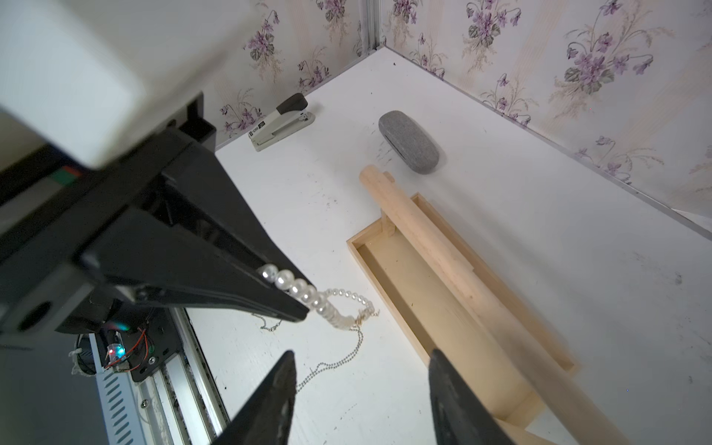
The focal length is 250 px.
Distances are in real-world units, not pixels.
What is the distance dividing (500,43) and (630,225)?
39.3cm

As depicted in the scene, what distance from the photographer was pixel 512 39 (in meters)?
0.49

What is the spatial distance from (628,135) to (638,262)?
20.8 centimetres

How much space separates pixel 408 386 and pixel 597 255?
0.35m

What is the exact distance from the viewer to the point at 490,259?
1.336 ft

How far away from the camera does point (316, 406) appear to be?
0.34 meters

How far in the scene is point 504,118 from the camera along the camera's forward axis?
577mm

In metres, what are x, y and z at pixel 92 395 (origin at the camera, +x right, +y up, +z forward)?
(-0.389, -0.238, 0.364)

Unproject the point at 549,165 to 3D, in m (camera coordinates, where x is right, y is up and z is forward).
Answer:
(0.368, 0.099, 0.480)

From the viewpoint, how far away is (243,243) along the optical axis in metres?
0.10

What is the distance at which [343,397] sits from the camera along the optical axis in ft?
1.11

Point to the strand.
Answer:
(346, 295)

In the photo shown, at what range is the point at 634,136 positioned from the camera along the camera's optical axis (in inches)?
16.87

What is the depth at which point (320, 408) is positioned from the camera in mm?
335

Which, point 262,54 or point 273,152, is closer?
point 273,152

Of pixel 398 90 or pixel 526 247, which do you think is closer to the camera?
pixel 526 247

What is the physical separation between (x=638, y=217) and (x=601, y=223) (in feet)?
0.21

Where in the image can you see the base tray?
[405,300]

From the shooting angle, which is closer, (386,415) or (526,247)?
(386,415)

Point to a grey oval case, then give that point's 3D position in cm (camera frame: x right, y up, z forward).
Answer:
(408,141), at (9.8, 14.6, 49.1)
